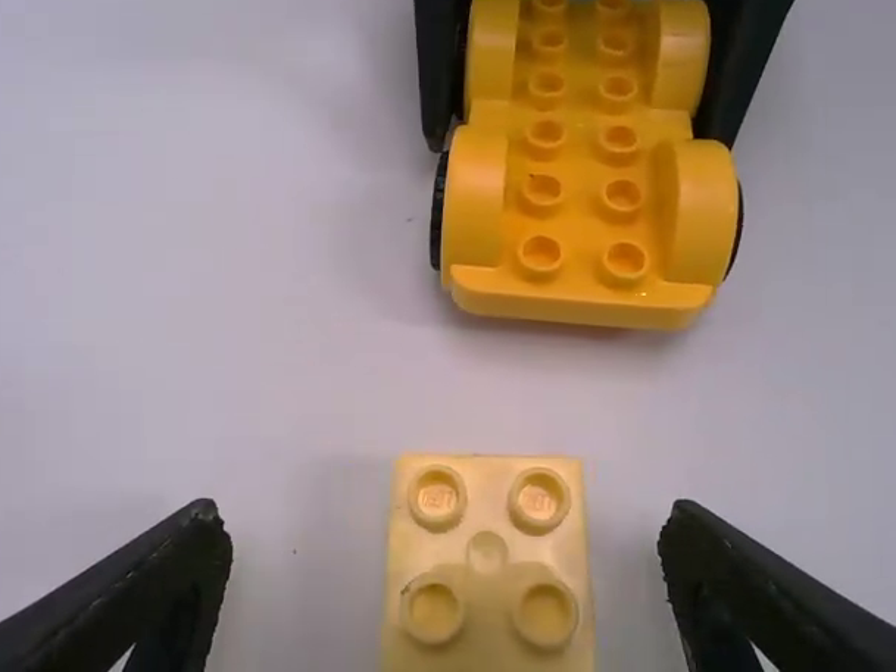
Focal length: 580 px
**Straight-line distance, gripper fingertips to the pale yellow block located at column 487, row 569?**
~1.0 centimeters

